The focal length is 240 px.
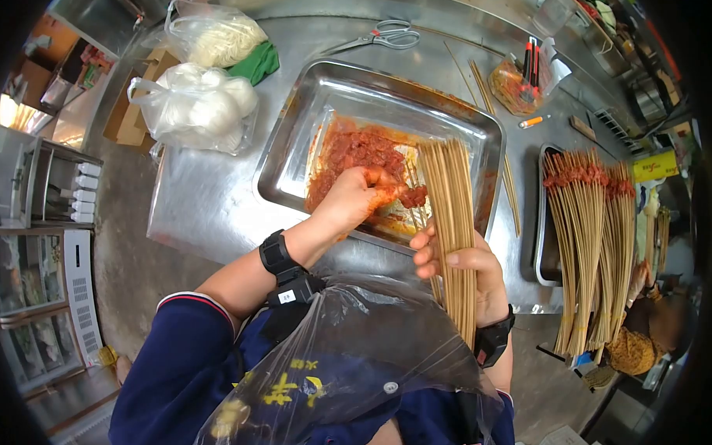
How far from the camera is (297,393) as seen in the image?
0.13 metres

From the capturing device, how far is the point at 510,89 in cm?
36.1

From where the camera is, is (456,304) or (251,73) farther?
(251,73)

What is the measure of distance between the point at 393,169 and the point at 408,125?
95 millimetres

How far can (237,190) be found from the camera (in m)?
0.40

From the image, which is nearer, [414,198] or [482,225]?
[414,198]

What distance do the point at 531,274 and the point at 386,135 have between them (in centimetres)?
40.0

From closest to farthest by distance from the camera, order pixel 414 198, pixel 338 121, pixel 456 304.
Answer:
pixel 456 304, pixel 414 198, pixel 338 121

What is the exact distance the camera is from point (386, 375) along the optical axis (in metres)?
0.16

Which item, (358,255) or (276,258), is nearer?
(276,258)

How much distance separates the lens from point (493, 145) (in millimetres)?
379

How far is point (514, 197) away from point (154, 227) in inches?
30.26

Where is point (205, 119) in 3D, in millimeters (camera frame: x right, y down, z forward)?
(-219, -152, 279)

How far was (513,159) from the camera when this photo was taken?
0.41m

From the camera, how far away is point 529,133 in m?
0.41

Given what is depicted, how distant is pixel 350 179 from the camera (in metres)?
0.28

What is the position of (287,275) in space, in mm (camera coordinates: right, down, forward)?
(-79, 62, 269)

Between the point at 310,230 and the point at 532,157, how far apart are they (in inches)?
19.41

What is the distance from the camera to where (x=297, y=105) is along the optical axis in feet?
1.23

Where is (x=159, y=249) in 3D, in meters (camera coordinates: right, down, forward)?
(-1.125, 0.158, 1.032)

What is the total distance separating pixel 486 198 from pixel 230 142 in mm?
448

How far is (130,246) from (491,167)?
196.3 cm

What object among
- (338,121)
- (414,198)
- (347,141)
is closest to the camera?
(414,198)
